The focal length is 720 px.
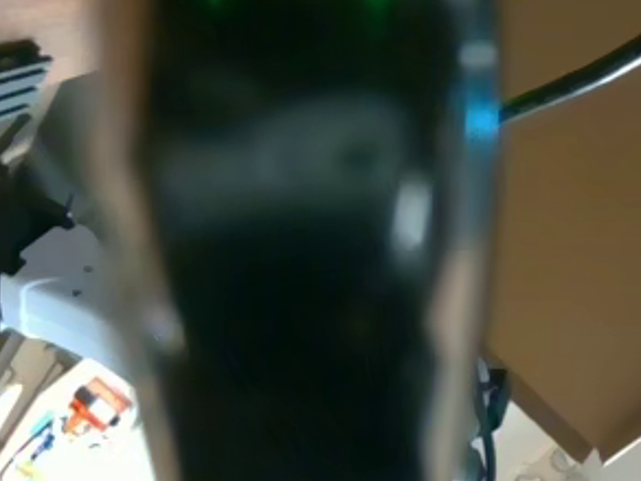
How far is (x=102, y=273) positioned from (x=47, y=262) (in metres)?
0.033

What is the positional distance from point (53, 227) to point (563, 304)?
2.032 ft

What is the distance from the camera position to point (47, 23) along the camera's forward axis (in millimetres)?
622

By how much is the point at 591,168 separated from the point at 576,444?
372 millimetres

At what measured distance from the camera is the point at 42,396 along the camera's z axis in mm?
2389

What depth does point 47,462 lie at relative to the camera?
8.645ft

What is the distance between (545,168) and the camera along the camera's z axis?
2.660 ft

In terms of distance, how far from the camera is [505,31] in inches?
29.92

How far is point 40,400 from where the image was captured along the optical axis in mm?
2402

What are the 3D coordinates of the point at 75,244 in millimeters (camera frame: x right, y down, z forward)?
(-150, 4, 449)

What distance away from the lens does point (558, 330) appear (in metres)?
0.870

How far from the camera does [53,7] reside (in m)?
0.615

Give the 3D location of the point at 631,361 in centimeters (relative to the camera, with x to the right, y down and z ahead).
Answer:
(39.2, 15.2, 86.5)
